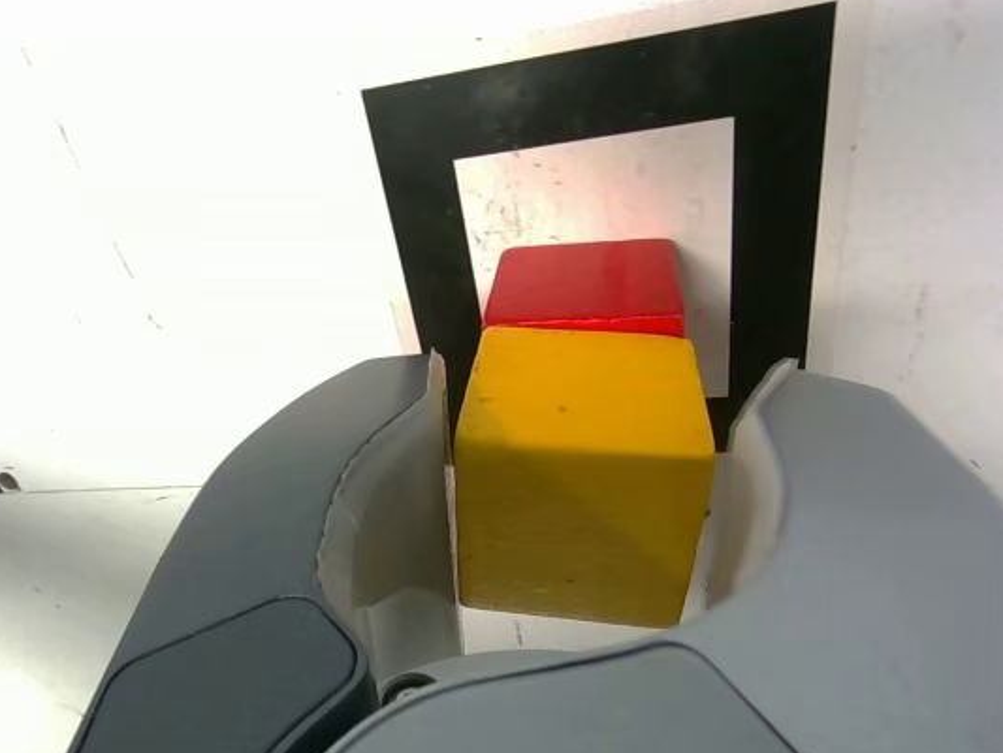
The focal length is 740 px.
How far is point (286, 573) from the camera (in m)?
0.08
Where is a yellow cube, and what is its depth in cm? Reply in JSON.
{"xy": [584, 469], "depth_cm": 11.4}
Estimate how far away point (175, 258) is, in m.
0.20
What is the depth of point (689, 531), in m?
0.12
